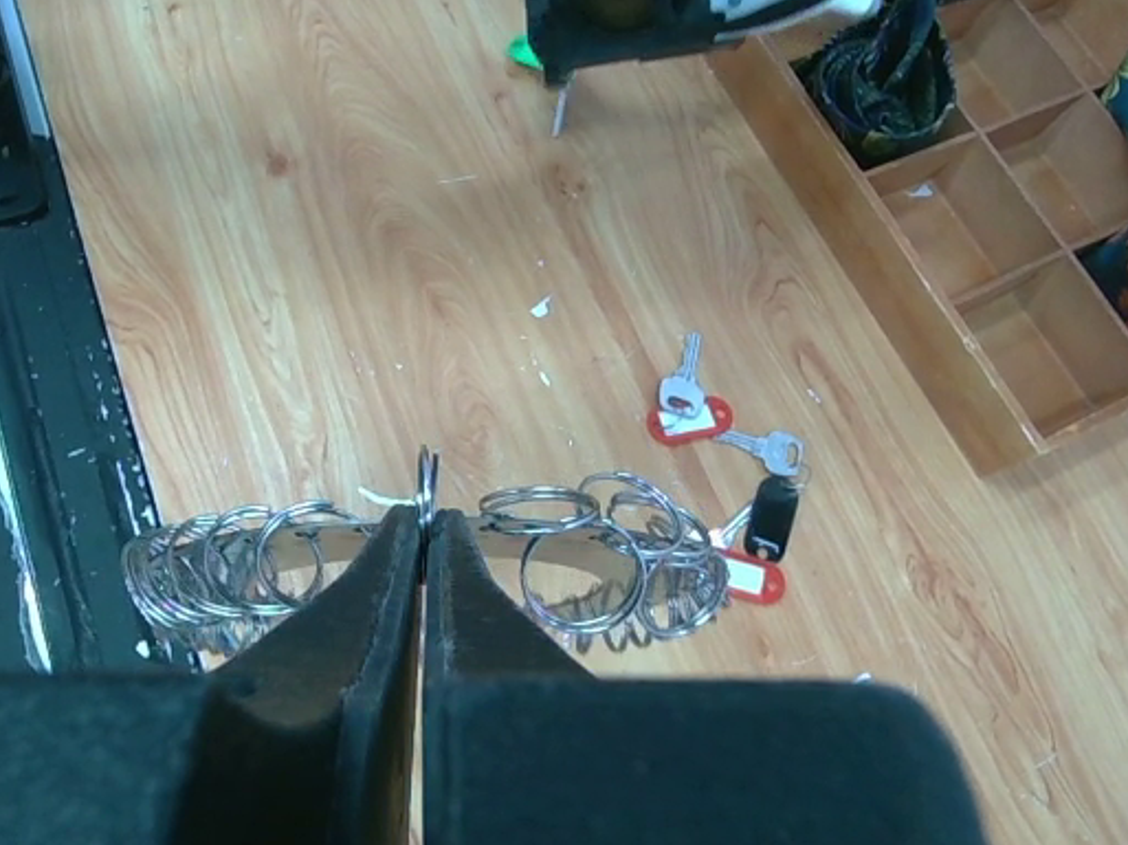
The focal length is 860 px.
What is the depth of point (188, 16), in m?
0.523
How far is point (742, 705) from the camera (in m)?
0.033
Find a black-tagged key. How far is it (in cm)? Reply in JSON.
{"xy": [775, 500], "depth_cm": 45.1}
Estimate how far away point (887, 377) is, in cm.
48.4
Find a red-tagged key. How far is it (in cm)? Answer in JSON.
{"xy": [669, 428], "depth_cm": 45.8}
